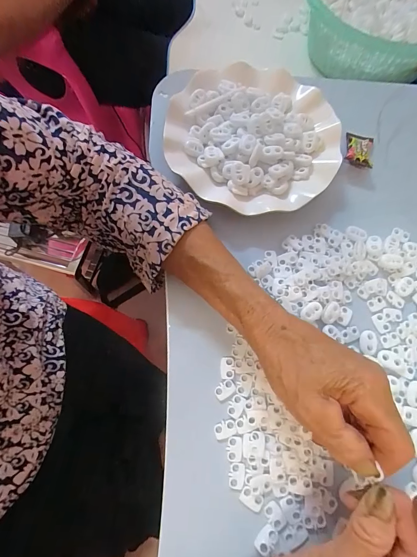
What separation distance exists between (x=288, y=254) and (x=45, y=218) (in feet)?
0.753

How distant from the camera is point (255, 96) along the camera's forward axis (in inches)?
13.08

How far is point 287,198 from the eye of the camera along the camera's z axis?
11.95 inches

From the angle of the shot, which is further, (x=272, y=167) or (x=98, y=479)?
(x=98, y=479)

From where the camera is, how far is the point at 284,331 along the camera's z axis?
20.6 centimetres

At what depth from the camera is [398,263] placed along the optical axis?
0.982 ft

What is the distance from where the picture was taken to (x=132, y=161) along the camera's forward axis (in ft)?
0.860

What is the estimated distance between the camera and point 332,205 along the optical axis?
0.319 m

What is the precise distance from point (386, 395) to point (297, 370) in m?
0.052

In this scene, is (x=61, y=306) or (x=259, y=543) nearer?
(x=259, y=543)

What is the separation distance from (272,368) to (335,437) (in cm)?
5.4

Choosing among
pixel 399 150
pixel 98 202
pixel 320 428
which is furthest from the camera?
pixel 399 150

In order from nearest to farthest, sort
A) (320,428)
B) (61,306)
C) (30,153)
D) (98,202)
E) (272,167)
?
(320,428), (30,153), (98,202), (272,167), (61,306)

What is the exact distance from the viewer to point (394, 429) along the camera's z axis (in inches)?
7.01

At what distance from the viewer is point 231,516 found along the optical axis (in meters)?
0.229

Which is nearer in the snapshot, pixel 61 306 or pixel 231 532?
pixel 231 532

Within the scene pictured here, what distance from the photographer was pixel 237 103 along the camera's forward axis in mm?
326

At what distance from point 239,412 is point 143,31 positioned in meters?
0.826

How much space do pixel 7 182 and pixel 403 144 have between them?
1.336 feet

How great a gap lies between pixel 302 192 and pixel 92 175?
0.657 feet

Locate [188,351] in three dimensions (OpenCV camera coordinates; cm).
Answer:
(-1.8, 6.5, 26.7)

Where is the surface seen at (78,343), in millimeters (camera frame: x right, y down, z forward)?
(-180, 90, 414)

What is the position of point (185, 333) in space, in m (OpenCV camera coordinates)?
(-0.021, 0.050, 0.272)
